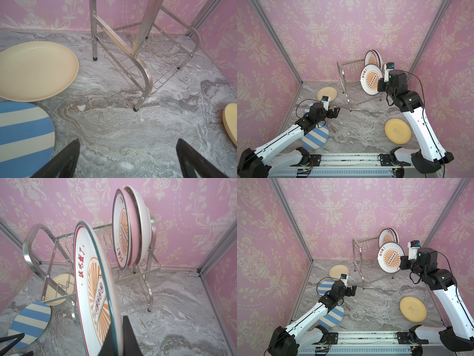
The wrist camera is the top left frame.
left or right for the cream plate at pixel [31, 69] left
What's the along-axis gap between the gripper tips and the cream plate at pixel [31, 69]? 8.7 in
